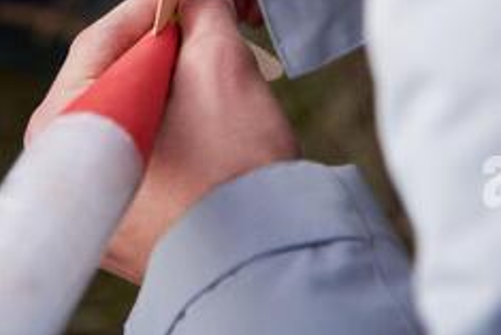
**Question:** Depth estimate for the shirt cuff at (244,242), please. Tell me briefly.
**Answer:** The distance between the lens and the shirt cuff at (244,242) is 30.8 in.

**Question:** camera to the miniature rocket model at (43,227) distance pls
Tell me briefly.
**Answer:** The distance between the lens and the miniature rocket model at (43,227) is 28.1 in.

**Question:** How far into the scene is the red plastic cone at (135,88), counting from the camera? Tell me briefly.
**Answer:** Along the camera's viewing axis, the red plastic cone at (135,88) is 31.2 in out.

